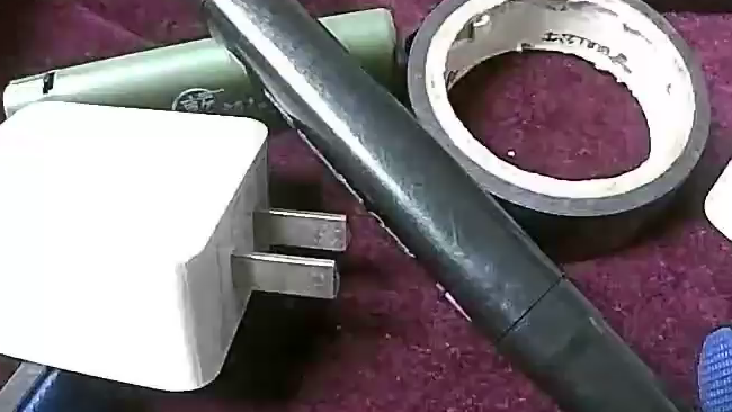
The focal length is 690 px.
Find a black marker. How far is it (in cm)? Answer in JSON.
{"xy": [498, 278], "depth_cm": 9.7}
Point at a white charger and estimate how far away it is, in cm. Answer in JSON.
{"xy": [91, 238], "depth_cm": 8.0}
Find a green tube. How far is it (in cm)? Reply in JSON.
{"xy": [198, 75], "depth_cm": 12.7}
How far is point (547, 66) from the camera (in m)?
0.15
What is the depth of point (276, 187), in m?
0.13
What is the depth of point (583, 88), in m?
0.14
